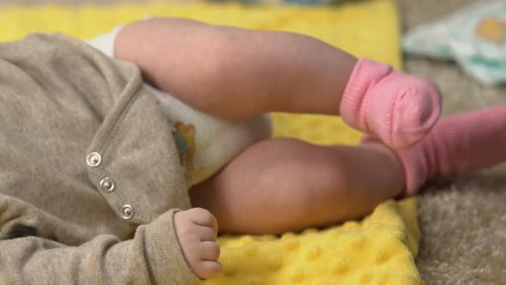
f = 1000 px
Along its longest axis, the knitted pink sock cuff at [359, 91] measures 4 cm.
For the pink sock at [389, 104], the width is 4 cm.
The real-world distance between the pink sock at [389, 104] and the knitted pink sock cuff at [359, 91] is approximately 3 cm.
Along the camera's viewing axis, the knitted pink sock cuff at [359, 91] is 65 cm out.
